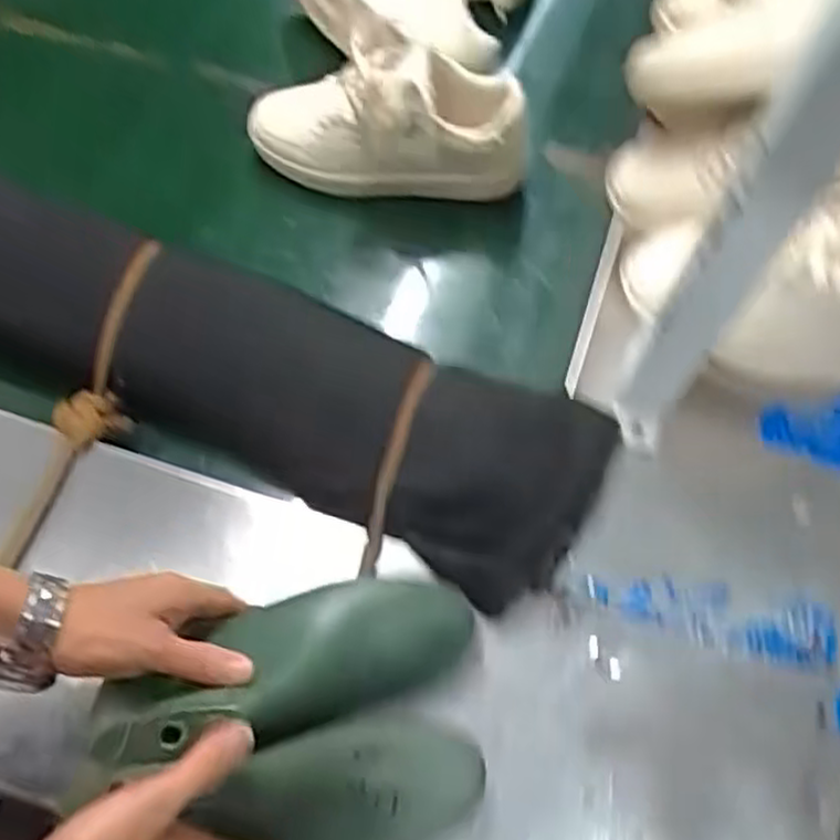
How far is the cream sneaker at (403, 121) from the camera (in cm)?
78.2
